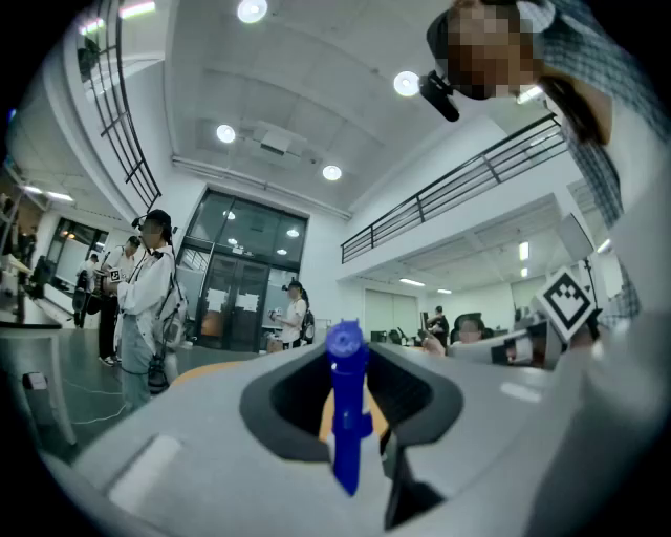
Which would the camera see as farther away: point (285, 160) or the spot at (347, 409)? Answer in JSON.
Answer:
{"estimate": "point (285, 160)"}
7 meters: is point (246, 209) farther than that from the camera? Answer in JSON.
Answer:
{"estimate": false}
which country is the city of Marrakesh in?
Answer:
Marrakesh is in Morocco.
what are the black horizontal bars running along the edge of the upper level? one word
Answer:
Railing
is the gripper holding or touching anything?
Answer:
A long, solid blue object is in the middle of the gripper area, but it's not clear whether it's actually being gripped.
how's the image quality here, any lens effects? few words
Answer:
Strong fisheye distortion, dark corners
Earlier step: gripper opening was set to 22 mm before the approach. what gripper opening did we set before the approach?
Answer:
It was set to 22 mm.
